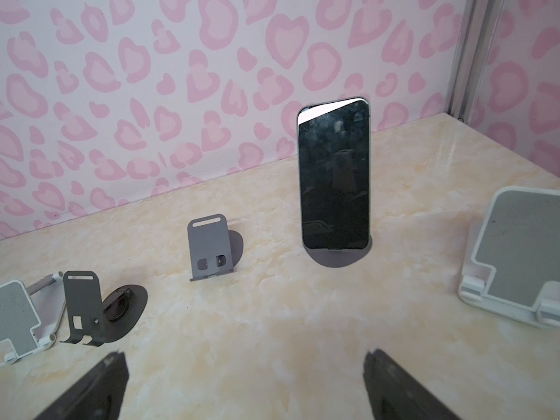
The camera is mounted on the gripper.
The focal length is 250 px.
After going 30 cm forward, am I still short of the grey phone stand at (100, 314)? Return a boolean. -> false
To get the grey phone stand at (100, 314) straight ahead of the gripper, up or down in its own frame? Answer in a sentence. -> It's down in the gripper's frame.
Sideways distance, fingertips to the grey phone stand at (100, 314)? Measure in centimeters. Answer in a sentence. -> It's 16.9 cm to the left.
